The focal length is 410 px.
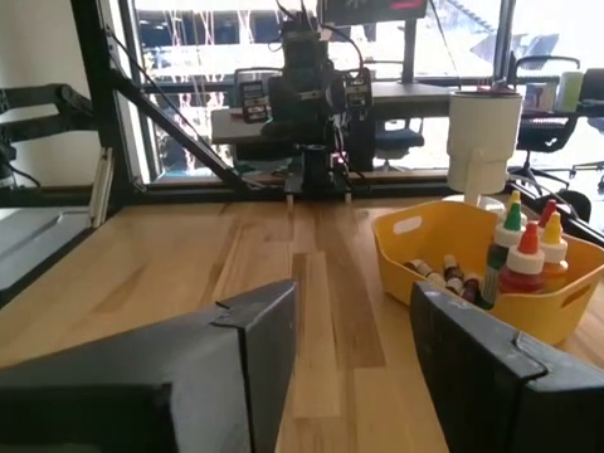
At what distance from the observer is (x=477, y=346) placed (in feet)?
0.224

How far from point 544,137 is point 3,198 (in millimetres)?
3020

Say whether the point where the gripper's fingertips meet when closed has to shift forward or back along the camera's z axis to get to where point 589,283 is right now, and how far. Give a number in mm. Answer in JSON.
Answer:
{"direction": "forward", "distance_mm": 224}

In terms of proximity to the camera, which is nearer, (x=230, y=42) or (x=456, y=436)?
(x=456, y=436)

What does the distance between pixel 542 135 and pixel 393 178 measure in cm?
245.1

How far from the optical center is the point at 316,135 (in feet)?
2.305

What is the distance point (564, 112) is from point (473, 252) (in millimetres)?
2217

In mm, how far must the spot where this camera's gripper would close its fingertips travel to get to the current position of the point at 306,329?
306

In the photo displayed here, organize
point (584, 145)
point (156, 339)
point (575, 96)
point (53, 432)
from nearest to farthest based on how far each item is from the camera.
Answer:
point (53, 432)
point (156, 339)
point (575, 96)
point (584, 145)

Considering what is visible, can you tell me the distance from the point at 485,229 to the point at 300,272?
226mm

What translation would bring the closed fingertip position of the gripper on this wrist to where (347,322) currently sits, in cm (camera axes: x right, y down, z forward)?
(3.1, 7.8, 30.0)

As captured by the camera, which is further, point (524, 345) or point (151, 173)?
point (151, 173)

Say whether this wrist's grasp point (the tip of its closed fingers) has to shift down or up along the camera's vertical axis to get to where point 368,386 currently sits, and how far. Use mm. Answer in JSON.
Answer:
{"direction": "down", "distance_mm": 112}

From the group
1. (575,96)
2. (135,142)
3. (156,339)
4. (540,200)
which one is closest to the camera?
(156,339)

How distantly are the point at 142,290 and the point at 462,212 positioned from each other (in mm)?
390

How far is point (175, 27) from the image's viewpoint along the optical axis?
336.2 centimetres

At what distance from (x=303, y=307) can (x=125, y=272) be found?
244 millimetres

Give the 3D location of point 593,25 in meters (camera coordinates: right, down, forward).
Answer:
(2.328, -1.604, 3.117)

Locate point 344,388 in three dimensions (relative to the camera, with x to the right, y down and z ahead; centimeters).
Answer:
(3.5, 13.2, 32.9)

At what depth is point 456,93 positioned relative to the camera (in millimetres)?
624

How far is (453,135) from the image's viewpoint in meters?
0.631

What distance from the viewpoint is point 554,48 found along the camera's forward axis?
3.204m

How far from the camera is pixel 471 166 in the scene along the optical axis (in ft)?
2.002

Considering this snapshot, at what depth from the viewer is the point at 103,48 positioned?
0.661 metres

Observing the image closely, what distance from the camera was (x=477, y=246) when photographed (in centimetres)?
47.0

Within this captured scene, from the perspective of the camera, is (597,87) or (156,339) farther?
(597,87)

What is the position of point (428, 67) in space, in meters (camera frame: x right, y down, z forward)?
(1.056, -1.325, 3.339)
